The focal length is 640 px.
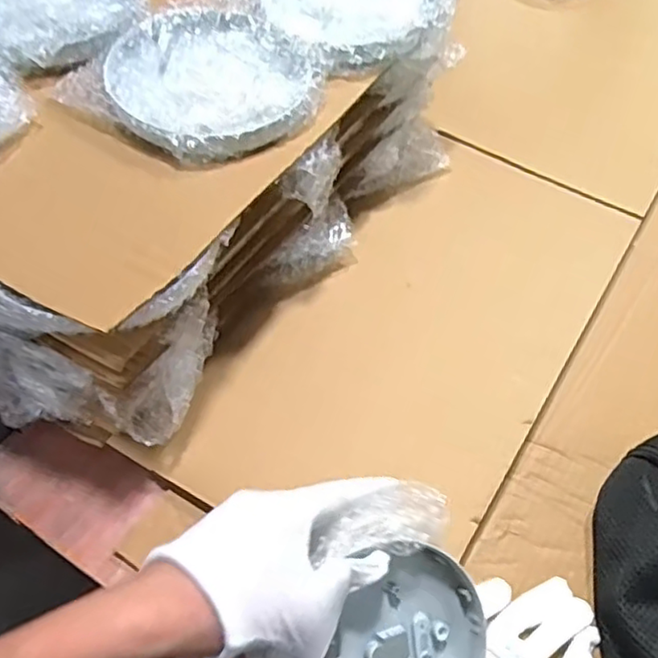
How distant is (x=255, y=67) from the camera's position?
473 mm

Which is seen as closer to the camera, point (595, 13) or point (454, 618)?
point (454, 618)

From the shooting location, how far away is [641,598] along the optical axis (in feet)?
1.229

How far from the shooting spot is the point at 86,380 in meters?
0.413

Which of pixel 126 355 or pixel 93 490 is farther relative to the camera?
pixel 93 490

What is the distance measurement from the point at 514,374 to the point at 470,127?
281 mm

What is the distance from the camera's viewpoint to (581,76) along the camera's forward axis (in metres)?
0.693

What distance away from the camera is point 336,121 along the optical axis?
46.8cm

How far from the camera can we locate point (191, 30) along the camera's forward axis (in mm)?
492

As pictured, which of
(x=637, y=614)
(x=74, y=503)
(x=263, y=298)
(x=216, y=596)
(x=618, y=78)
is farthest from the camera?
(x=618, y=78)

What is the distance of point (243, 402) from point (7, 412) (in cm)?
15.4

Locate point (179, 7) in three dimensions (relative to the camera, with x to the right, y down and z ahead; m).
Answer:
(-0.104, -0.227, 0.499)

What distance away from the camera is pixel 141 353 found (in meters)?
0.399

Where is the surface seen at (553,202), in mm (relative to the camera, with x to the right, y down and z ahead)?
(207, -115, 587)

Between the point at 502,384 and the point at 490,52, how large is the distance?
0.404m

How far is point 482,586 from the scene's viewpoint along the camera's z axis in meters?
0.412

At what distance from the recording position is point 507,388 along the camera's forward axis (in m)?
0.476

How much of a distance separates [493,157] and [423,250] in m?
0.144

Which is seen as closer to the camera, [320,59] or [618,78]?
[320,59]

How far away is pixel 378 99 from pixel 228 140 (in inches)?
5.38

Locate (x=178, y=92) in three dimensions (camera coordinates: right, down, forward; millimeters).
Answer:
(-98, -155, 457)

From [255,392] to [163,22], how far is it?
26.9cm

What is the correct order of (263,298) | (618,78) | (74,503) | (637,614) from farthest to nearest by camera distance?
(618,78), (263,298), (74,503), (637,614)
